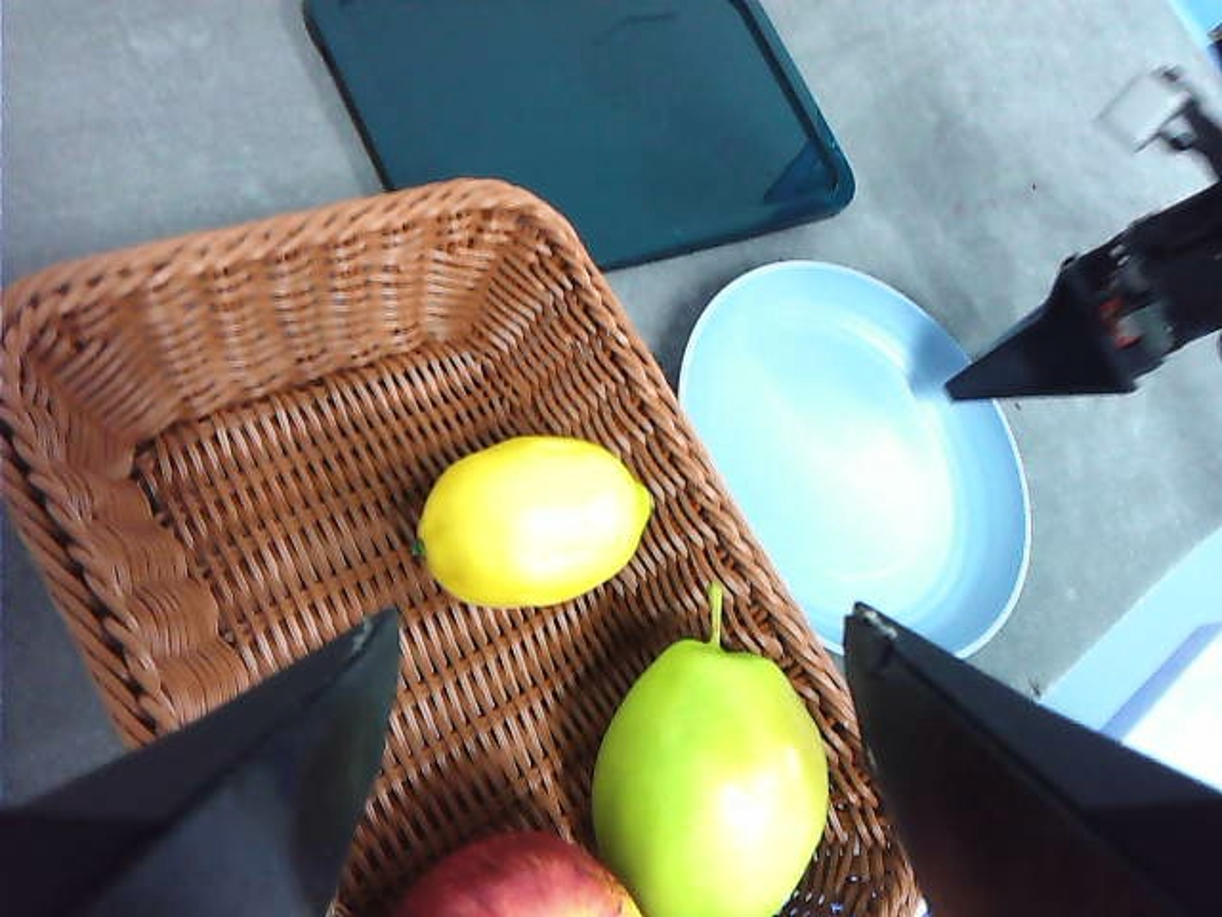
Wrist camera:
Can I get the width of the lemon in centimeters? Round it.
Somewhere near 8 centimetres.
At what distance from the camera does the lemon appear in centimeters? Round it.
27 centimetres or so.
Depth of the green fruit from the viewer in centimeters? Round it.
It's about 26 centimetres away.
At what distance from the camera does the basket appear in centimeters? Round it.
29 centimetres from the camera.
